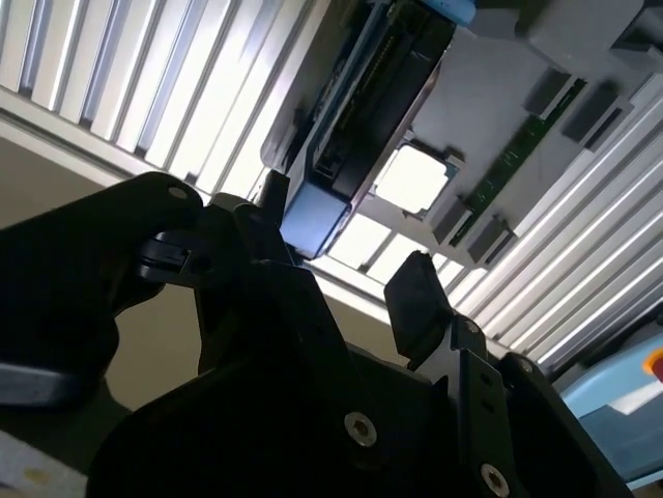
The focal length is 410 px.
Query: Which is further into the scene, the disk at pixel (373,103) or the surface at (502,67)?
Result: the surface at (502,67)
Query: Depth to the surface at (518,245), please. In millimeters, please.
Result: about 343 millimeters
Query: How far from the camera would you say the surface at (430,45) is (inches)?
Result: about 5.0 inches
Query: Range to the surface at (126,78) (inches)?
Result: about 10.8 inches
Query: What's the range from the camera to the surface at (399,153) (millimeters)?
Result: about 282 millimeters
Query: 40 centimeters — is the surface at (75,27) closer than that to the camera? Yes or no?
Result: yes
